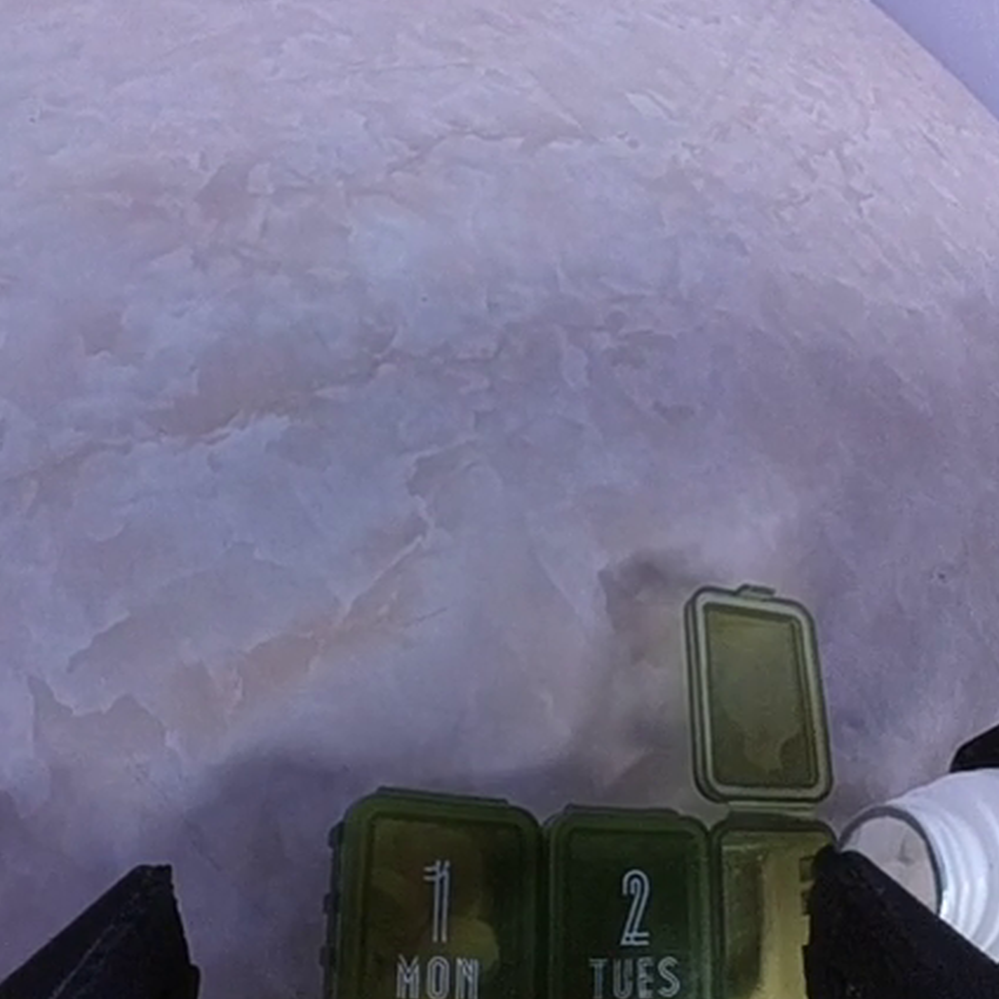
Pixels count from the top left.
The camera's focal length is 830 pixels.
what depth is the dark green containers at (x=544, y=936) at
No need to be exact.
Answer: 0.11 metres
